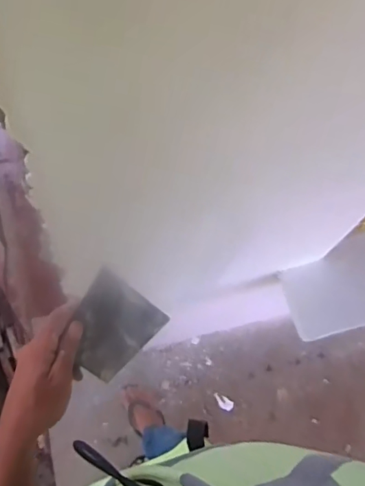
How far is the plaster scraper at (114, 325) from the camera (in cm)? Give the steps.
Edges: (141, 295), (74, 378)
Physical size: about 11.5 cm
Size in pixels = sqrt((141 - 74)^2 + (378 - 295)^2) = 107 px
Focal length: about 490 px
Distance from the camera = focal length * physical size / size in pixels = 490 * 11.5 / 107 = 52.7 cm
